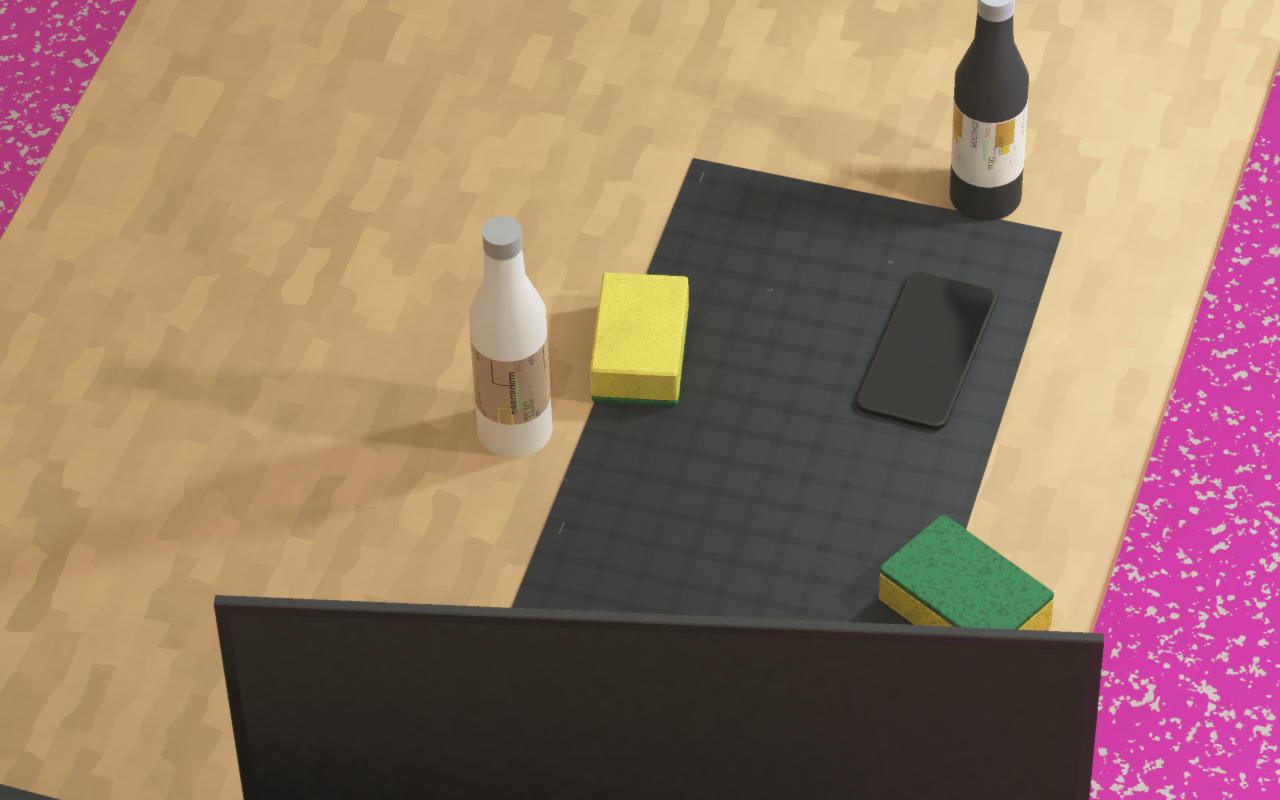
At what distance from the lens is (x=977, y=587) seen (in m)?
3.353

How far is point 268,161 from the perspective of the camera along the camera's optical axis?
372.2cm

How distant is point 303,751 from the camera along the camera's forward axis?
2.967 m

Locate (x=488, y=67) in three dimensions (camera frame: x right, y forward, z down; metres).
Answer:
(-0.130, 3.789, -0.285)

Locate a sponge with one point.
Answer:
(639, 339)

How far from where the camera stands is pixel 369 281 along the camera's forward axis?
3.629 m

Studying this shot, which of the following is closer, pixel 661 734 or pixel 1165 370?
pixel 661 734

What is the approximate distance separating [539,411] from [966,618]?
0.387 m

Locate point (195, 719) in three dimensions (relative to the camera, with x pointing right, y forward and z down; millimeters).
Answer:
(-336, 3339, 241)

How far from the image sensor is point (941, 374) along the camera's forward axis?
3536 mm

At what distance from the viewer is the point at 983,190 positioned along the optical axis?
3.629 meters

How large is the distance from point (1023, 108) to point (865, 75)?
232 millimetres

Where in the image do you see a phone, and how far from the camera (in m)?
(927,350), 3.553 m

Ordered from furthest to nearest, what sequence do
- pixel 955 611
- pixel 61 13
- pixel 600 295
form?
pixel 61 13, pixel 600 295, pixel 955 611

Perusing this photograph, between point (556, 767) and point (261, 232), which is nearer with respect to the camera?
point (556, 767)

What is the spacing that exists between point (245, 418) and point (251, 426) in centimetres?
1.0

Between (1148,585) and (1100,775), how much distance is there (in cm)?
23.7

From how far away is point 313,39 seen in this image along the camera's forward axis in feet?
12.521

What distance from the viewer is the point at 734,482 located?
347.7 centimetres
